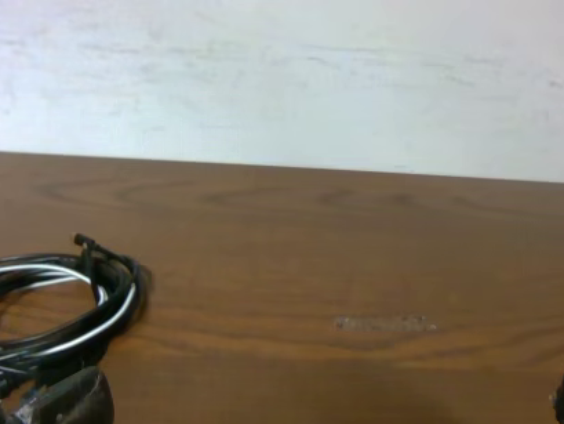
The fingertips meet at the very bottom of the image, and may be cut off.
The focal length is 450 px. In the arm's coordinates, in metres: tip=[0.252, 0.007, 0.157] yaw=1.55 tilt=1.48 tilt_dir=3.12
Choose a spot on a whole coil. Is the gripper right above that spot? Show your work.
Whole coil: at (18, 318)
Spot straight below the gripper: below the picture
Offset right in the picture ≈ -0.233 m
Offset up in the picture ≈ 0.203 m
Picture right, in the arm's axes = (cos(yaw), sin(yaw)) = (cos(1.55), sin(1.55)) = (0.021, 1.000)
Picture up, in the arm's axes = (-sin(yaw), cos(yaw)) = (-1.000, 0.021)
Move = offset right × picture right + offset up × picture up = -0.233 × (0.021, 1.000) + 0.203 × (-1.000, 0.021) = (-0.208, -0.229) m
New position = tip + move = (0.252, 0.007) + (-0.208, -0.229) = (0.044, -0.222) m
Length of the move = √((-0.208)² + (-0.229)²) = 0.309 m
Lined up (within 0.02 m)? 0.309 ≥ 0.02, so no
